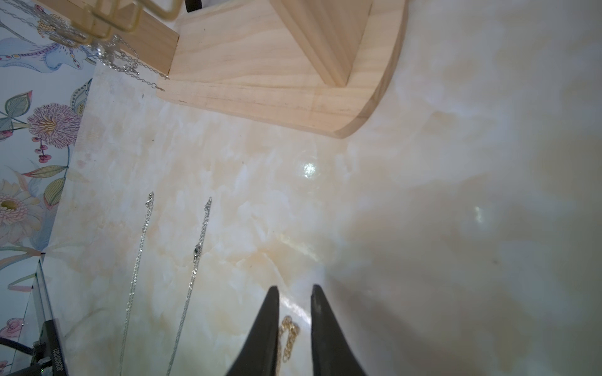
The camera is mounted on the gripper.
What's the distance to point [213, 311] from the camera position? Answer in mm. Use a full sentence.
In camera coordinates, point [213, 311] has a depth of 154 mm.
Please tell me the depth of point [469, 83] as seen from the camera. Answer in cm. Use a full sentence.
The camera sees point [469, 83] at a depth of 8.9 cm.
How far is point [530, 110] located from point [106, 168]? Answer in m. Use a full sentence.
The actual distance between point [530, 110] and point [106, 168] is close to 0.450 m.
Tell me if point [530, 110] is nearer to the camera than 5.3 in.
yes
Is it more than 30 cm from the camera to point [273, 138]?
no
